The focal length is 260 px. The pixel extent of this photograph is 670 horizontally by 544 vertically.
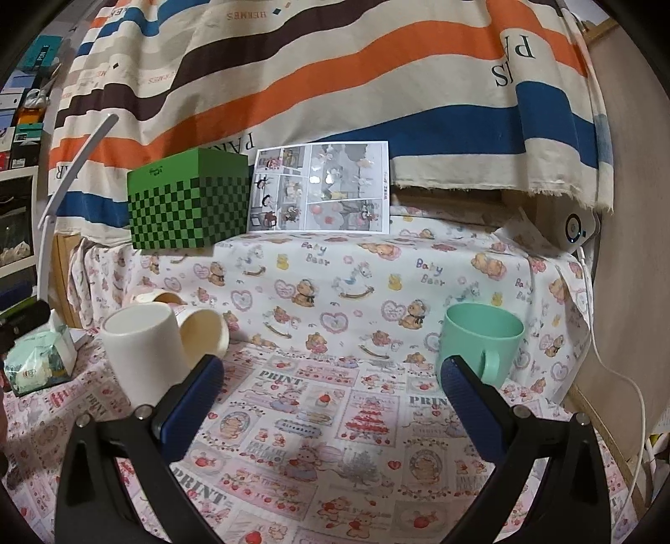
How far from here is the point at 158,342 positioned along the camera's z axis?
0.157 m

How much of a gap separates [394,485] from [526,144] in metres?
0.318

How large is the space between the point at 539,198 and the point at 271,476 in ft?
1.625

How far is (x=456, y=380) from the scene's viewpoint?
0.089m

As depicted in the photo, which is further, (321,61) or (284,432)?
(321,61)

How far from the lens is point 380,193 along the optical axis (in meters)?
0.362

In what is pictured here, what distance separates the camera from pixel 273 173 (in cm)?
38.5

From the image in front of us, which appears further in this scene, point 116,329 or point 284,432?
point 284,432

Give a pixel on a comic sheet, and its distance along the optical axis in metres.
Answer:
[323,188], 0.372 metres

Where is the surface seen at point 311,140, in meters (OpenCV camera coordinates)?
(-0.036, -0.235, 0.379)

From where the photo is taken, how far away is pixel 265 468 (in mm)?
156

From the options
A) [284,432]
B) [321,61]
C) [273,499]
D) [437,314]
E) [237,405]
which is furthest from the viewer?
[321,61]

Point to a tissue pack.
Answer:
(38, 360)

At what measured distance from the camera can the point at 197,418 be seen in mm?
74

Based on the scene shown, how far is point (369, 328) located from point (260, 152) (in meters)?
0.343

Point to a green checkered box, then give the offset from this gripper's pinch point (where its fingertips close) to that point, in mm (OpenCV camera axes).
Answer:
(189, 205), offset (-183, -134, 149)

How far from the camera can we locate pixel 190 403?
72 millimetres

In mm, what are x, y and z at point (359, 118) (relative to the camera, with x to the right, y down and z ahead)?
(42, -265, 352)

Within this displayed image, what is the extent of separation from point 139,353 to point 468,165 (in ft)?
1.240

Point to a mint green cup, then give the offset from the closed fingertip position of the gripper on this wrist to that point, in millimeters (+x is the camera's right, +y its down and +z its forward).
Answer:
[482,343], offset (127, 16, 62)

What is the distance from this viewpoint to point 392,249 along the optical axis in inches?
10.66
